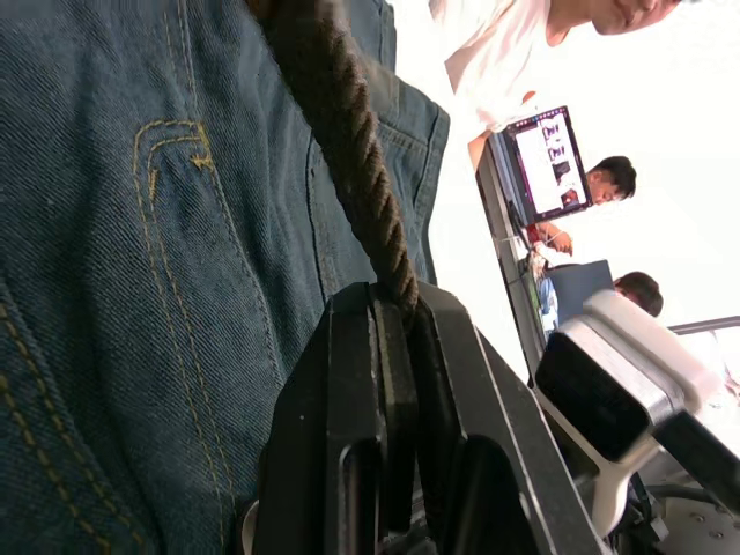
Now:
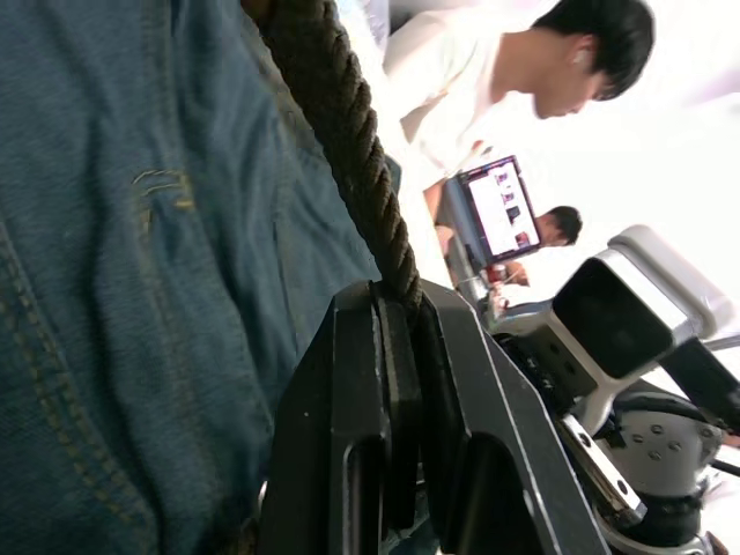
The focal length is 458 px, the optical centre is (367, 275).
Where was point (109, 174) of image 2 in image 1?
[105, 124]
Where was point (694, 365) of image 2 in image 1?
moved
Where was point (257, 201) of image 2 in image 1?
[288, 157]
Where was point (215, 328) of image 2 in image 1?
[236, 312]
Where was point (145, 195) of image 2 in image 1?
[151, 152]
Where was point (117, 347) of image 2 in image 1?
[113, 343]
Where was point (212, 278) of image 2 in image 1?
[233, 250]
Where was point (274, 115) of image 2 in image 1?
hidden
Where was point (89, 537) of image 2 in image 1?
out of view
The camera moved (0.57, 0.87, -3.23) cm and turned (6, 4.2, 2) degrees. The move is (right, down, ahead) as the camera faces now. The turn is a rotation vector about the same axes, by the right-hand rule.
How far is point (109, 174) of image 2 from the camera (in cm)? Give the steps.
In image 1: (105, 124)
Lens distortion: small
Corrected for the turn = (105, 124) rotated by (-6, -4.2, -2) degrees = (62, 180)
Shift in x = 62 − 109 = -47 px
Pixels from centre = 62 − 367 = -305 px
Depth = (focal length × move right − pixels from centre × move ahead) / shift = (458 × 0.57 − (-305) × (-3.23)) / (-47) = (261.06 − 985.15) / (-47) = -724.09 / (-47) = 15.4 cm
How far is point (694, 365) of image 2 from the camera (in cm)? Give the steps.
In image 1: it moved, so can't triangulate
Depth ≈ 16.2 cm
